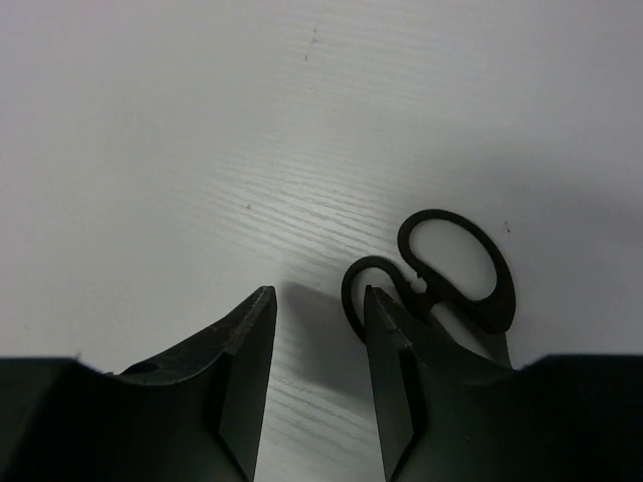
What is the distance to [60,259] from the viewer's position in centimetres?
18.4

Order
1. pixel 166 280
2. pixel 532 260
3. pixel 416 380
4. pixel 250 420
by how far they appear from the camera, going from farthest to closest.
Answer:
pixel 166 280
pixel 532 260
pixel 250 420
pixel 416 380

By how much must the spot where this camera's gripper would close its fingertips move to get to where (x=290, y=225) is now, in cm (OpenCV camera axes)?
(-1.1, -2.6, 0.8)

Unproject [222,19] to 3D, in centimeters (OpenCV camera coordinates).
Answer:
(-4.0, -9.1, 16.3)

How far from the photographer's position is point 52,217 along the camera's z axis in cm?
18.5

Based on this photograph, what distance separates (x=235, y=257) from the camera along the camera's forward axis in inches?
6.41

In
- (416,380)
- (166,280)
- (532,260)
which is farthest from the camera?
(166,280)

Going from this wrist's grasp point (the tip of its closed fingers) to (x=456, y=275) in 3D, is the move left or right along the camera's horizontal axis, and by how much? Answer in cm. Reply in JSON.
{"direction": "right", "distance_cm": 5.0}

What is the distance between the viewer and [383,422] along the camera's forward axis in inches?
4.03

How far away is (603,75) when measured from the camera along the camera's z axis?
0.130 meters

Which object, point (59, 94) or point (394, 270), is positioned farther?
point (59, 94)

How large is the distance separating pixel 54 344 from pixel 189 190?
0.102m

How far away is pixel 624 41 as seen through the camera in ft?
0.423

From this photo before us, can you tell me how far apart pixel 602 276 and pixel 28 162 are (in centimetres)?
24.6

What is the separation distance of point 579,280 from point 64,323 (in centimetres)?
21.5

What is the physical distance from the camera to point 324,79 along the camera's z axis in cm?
15.3

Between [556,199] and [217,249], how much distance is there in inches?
5.05

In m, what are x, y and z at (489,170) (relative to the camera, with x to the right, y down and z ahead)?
(0.061, -0.024, 0.139)

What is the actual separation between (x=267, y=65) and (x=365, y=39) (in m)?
0.040

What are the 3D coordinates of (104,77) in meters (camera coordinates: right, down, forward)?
(-0.096, -0.073, 0.177)

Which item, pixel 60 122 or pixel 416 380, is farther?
pixel 60 122

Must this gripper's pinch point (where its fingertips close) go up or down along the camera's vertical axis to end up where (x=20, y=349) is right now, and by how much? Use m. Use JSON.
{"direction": "down", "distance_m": 0.033}

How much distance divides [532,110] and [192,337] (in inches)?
5.16

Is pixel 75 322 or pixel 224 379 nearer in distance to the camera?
pixel 224 379

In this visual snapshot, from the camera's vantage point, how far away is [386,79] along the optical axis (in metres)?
0.147

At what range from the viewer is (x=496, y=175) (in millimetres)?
139

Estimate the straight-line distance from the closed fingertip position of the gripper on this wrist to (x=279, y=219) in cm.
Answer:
3.4
